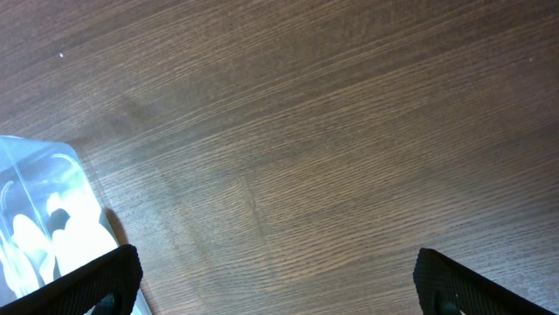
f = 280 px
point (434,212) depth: 23 centimeters
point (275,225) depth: 25 centimeters
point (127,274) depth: 9 centimeters
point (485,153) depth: 22 centimeters
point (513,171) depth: 22 centimeters
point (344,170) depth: 24 centimeters
